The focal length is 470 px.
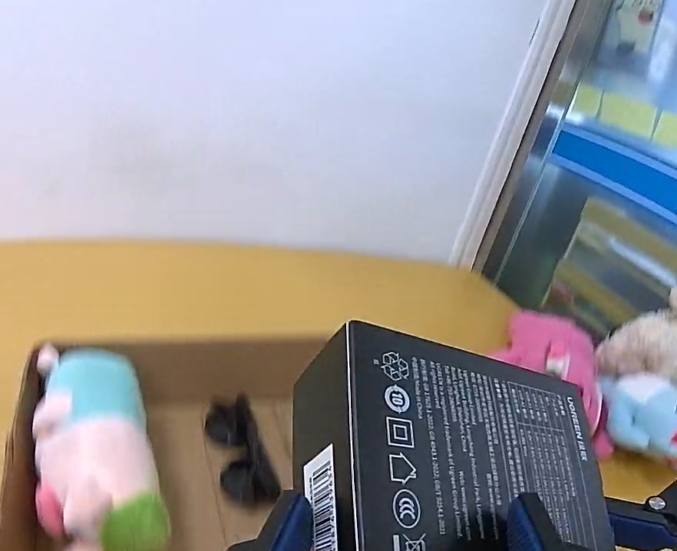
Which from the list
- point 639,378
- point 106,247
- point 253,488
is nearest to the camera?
point 253,488

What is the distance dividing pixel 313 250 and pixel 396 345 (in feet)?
2.832

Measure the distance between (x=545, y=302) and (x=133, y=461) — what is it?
93.8 cm

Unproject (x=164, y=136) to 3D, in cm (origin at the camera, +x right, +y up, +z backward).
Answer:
(-30.6, 25.3, -77.4)

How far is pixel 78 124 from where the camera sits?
701mm

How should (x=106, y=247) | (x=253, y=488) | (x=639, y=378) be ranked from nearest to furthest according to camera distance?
(x=253, y=488) → (x=639, y=378) → (x=106, y=247)

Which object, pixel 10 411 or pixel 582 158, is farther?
pixel 582 158

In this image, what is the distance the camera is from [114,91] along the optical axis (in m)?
0.701

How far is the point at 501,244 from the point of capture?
44.51 inches

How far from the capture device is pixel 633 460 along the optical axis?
552 millimetres

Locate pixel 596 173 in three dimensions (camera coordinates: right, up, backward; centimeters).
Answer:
(52.9, 24.1, -88.8)

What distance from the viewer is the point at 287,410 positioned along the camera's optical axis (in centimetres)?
49.4

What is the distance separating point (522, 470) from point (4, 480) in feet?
1.062

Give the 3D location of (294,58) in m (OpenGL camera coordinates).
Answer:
(-0.088, 0.394, -0.791)

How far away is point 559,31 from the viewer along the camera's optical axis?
2.951ft

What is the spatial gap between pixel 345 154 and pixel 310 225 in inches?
6.29

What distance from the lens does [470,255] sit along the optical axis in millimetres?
1161

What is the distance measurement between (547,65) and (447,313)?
62.8 centimetres

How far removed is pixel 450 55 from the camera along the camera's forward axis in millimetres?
890

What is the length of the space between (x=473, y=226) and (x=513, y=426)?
104.5 cm

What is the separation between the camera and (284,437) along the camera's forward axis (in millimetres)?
459

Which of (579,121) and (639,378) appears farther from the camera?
(579,121)

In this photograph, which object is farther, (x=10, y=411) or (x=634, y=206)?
(x=634, y=206)
